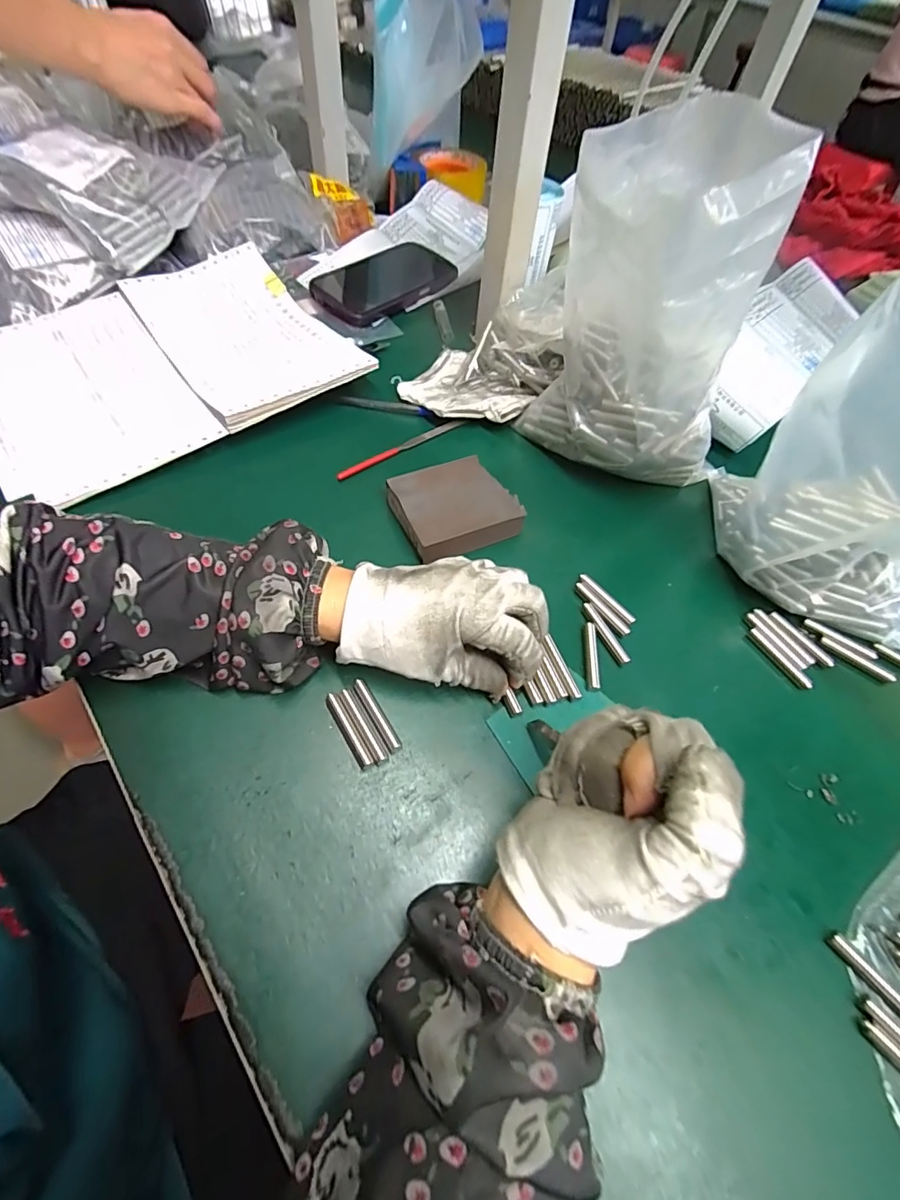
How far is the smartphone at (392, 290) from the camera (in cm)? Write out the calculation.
Edge pixels: (323, 308), (448, 260)
Physical span across the line of sight ≈ 14.6 cm
Span in pixels = sqrt((448 - 323)^2 + (308 - 260)^2) = 134 px
Focal length ≈ 500 px
Distance from the camera = focal length * physical span / span in pixels = 500 * 14.6 / 134 = 54.5 cm
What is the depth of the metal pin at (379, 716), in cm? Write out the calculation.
Edge pixels: (355, 679), (398, 752)
Physical span across the line of sight ≈ 4.9 cm
Span in pixels = sqrt((398 - 355)^2 + (752 - 679)^2) = 85 px
Distance from the camera = focal length * physical span / span in pixels = 500 * 4.9 / 85 = 28.8 cm
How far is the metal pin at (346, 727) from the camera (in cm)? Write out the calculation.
Edge pixels: (328, 693), (368, 769)
Physical span across the line of sight ≈ 4.8 cm
Span in pixels = sqrt((368 - 328)^2 + (769 - 693)^2) = 86 px
Distance from the camera = focal length * physical span / span in pixels = 500 * 4.8 / 86 = 27.9 cm
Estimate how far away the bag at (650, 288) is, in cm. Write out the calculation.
Edge pixels: (723, 91), (591, 467)
Physical span across the line of sight ≈ 27.4 cm
Span in pixels = sqrt((723 - 591)^2 + (467 - 91)^2) = 398 px
Distance from the camera = focal length * physical span / span in pixels = 500 * 27.4 / 398 = 34.4 cm
